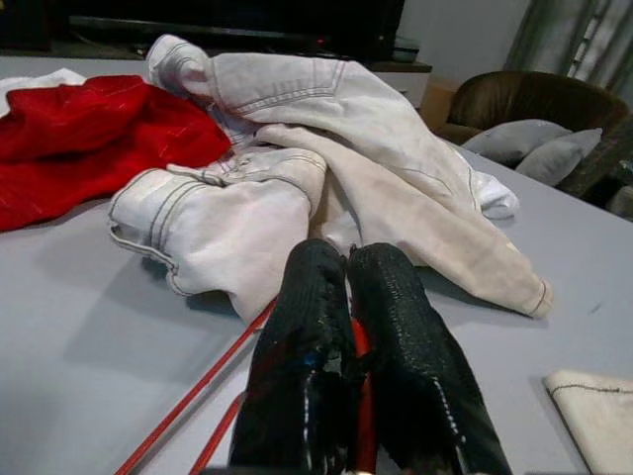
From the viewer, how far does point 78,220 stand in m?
0.369

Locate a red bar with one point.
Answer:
[203,382]

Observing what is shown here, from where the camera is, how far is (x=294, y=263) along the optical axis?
0.279 ft

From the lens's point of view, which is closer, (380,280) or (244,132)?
(380,280)

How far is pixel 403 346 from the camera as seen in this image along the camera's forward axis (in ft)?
0.205

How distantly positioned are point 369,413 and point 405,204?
27.8 centimetres

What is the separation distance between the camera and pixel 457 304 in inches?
14.03

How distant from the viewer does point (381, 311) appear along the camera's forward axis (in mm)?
71

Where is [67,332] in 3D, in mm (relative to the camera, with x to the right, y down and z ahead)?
(-164, 64, 266)

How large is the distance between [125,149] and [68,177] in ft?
0.212

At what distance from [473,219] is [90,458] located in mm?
333

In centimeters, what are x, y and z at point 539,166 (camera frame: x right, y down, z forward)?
(70.6, -21.9, 127.4)

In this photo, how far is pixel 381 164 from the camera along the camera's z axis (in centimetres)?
38.3

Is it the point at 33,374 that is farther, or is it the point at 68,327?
the point at 68,327

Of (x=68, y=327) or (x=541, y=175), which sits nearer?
(x=68, y=327)

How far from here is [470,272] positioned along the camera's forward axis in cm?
33.7

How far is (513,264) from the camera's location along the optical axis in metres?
0.351

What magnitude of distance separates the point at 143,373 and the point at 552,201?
1.987 ft
